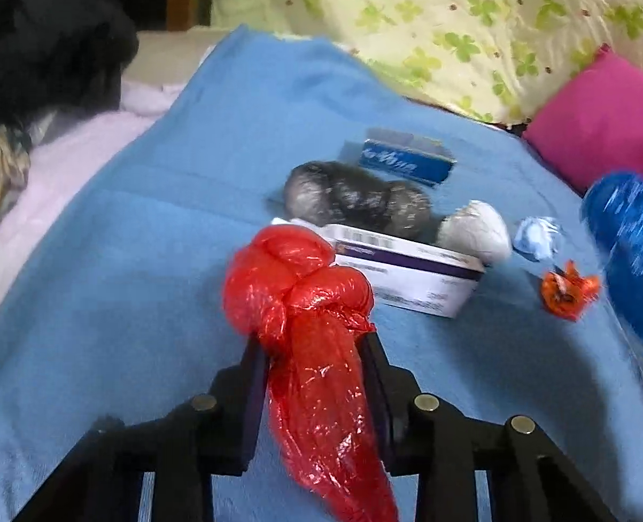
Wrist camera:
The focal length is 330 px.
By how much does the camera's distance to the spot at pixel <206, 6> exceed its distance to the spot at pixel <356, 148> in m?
0.300 metres
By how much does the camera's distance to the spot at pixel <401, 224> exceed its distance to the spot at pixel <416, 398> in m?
0.148 metres
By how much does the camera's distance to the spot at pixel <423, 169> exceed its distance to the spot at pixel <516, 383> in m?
0.127 metres
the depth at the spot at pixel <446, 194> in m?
0.324 metres
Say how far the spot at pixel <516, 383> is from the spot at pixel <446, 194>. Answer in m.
0.209 metres
